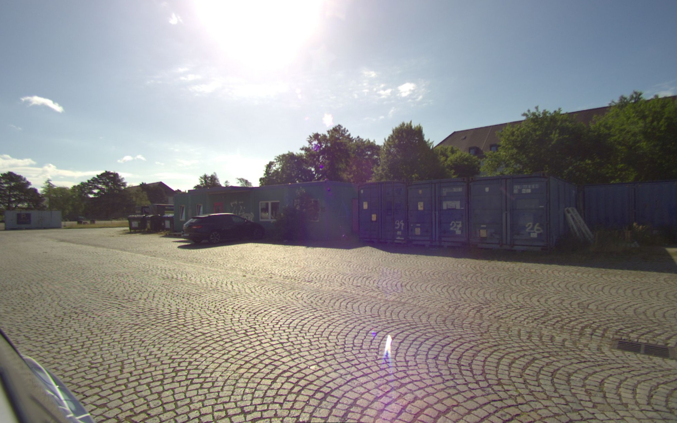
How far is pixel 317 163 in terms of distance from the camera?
50947 millimetres

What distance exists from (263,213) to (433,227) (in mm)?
12018

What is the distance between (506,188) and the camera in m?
12.0

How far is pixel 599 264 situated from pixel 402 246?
6.70 metres

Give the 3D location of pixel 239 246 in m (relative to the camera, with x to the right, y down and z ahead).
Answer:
(-4.22, 1.59, 15.83)

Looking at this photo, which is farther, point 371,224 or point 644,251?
point 371,224

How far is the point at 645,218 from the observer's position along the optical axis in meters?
15.0

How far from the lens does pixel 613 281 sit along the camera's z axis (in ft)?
22.5

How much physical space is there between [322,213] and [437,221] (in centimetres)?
641

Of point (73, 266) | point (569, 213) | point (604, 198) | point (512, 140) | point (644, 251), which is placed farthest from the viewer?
point (512, 140)

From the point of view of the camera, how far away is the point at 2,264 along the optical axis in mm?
10973

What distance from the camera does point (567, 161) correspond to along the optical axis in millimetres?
26564

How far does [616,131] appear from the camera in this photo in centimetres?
2863

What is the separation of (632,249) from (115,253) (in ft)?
60.0

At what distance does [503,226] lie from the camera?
12096mm

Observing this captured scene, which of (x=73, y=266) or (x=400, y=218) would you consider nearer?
(x=73, y=266)

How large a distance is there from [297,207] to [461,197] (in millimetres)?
8446

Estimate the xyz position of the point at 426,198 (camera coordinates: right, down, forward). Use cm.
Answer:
(369, -44, 1392)

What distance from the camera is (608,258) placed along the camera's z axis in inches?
387

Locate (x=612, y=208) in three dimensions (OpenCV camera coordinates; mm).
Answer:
(12502, -85, 15743)

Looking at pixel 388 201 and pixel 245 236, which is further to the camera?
pixel 245 236

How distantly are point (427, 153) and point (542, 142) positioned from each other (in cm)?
1668

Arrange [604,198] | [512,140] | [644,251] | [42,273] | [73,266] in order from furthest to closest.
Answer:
1. [512,140]
2. [604,198]
3. [644,251]
4. [73,266]
5. [42,273]
